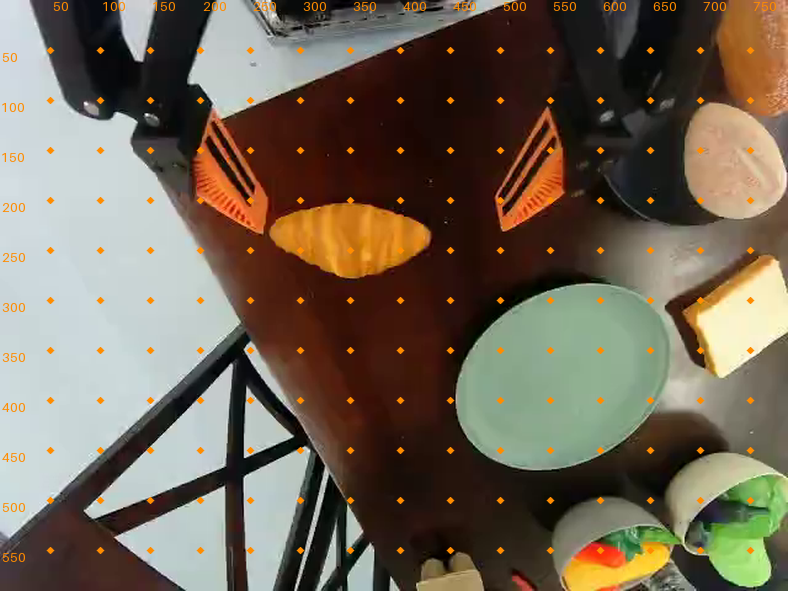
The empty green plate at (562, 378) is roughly 25.6 cm across.
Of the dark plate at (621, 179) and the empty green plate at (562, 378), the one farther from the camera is the empty green plate.
